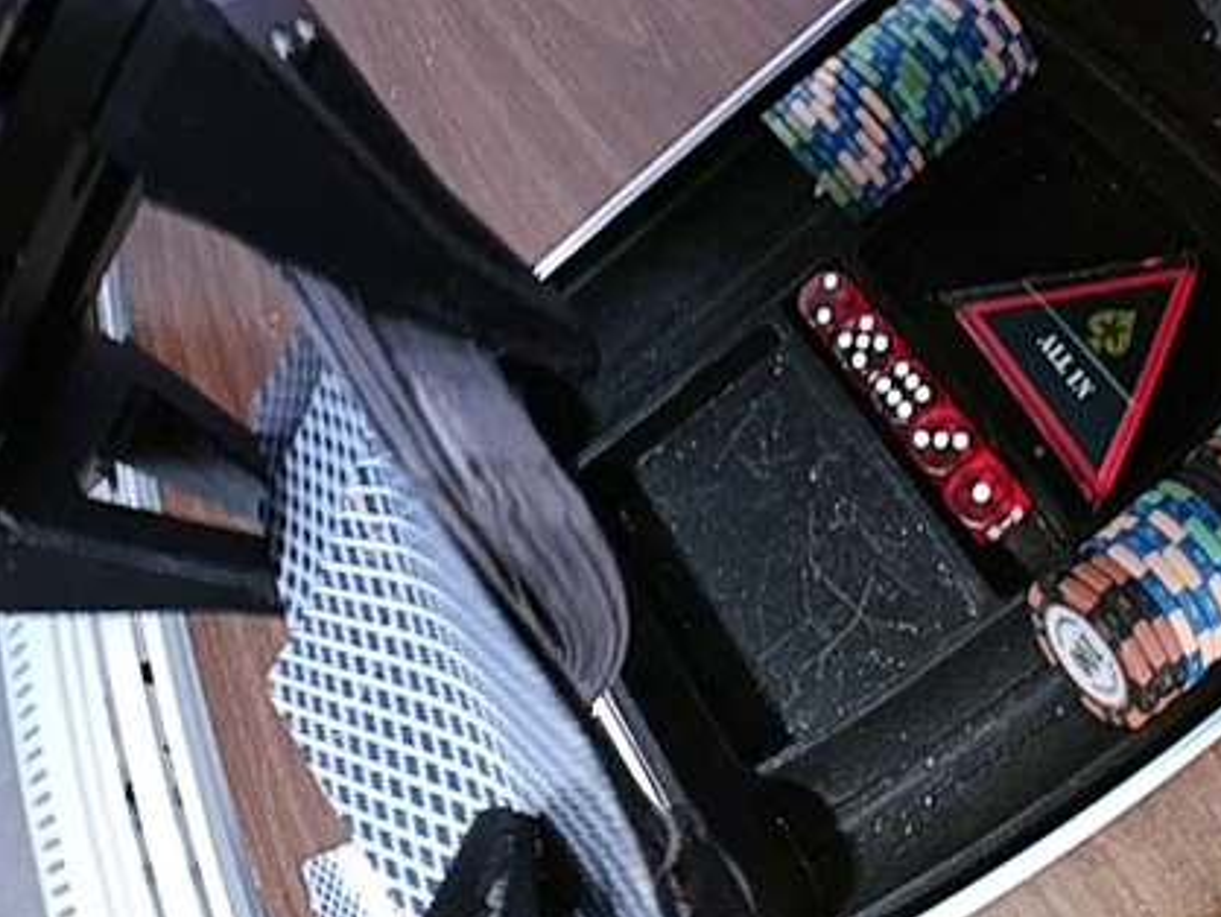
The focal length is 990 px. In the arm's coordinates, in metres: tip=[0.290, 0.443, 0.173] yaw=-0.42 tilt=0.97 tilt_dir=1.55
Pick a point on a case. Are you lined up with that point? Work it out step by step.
Case: at (857, 711)
Going straight down, the gripper lands at: (584, 850)
Error right in the picture ≈ -0.005 m (measured parallel to the ground, though from here the point appears right of the landing spot)
Error up in the picture ≈ 0.019 m
Picture right, in the arm's axes = (cos(yaw), sin(yaw)) = (cos(-0.42), sin(-0.42)) = (0.913, -0.408)
Picture up, in the arm's axes = (-sin(yaw), cos(yaw)) = (0.408, 0.913)
Move = error right × picture right + error up × picture up = -0.005 × (0.913, -0.408) + 0.019 × (0.408, 0.913) = (0.003, 0.019) m
Goal = tip + move = (0.290, 0.443) + (0.003, 0.019) = (0.293, 0.462) m
Distance to move = √(0.003² + 0.019²) = 0.019 m
Lined up (within 0.02 m)? 0.019 < 0.02, so yes
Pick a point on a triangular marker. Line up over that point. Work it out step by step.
Triangular marker: at (1076, 346)
Going straight down, the gripper lands at: (584, 850)
Error right in the picture ≈ 0.059 m
Error up in the picture ≈ 0.098 m
Picture right, in the arm's axes = (cos(yaw), sin(yaw)) = (cos(-0.42), sin(-0.42)) = (0.913, -0.408)
Picture up, in the arm's axes = (-sin(yaw), cos(yaw)) = (0.408, 0.913)
Move = error right × picture right + error up × picture up = 0.059 × (0.913, -0.408) + 0.098 × (0.408, 0.913) = (0.094, 0.065) m
Goal = tip + move = (0.290, 0.443) + (0.094, 0.065) = (0.384, 0.508) m
Distance to move = √(0.094² + 0.065²) = 0.114 m
Lined up to begin with (within 0.02 m)? 0.114 ≥ 0.02, so no
